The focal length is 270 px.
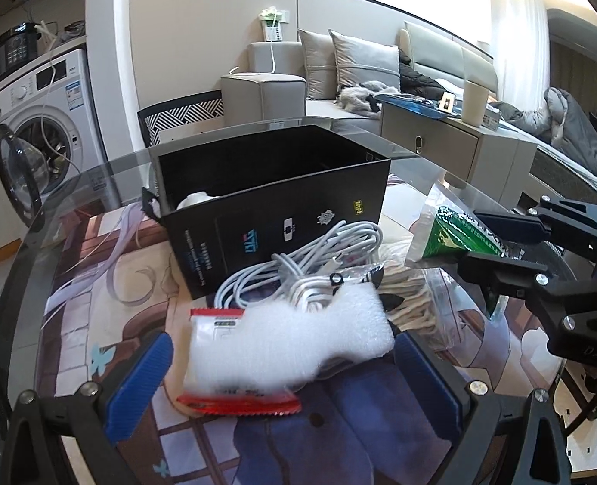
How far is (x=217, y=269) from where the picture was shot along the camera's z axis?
17.5 cm

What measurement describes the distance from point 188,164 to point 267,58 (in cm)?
146.1

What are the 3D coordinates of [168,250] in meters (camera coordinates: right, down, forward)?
(-0.119, 0.006, 0.224)

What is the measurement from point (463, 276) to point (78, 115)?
1236 millimetres

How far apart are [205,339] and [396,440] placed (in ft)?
0.397

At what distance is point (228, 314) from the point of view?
0.490ft

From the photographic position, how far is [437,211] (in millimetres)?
136

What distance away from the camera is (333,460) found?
3.97 inches

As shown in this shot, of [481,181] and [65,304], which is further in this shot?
[481,181]

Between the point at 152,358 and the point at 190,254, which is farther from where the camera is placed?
the point at 190,254

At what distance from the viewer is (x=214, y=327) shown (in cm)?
13.7

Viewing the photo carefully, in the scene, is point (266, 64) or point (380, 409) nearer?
point (380, 409)

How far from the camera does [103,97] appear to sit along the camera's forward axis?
0.731 meters

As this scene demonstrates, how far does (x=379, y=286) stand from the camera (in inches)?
5.97

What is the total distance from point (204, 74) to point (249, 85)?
648 mm

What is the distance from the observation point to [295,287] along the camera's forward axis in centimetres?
14.9

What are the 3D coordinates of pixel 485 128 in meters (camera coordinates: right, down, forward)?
(0.603, -0.372, 0.631)

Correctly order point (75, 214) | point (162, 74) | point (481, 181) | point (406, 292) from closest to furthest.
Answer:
point (406, 292) → point (75, 214) → point (481, 181) → point (162, 74)

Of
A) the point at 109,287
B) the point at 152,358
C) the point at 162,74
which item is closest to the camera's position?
the point at 152,358

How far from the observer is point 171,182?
0.766ft

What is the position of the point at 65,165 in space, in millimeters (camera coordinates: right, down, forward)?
(-977, -346, 756)

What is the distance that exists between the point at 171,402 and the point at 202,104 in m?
1.670

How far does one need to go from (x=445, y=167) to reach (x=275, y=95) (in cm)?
63.6
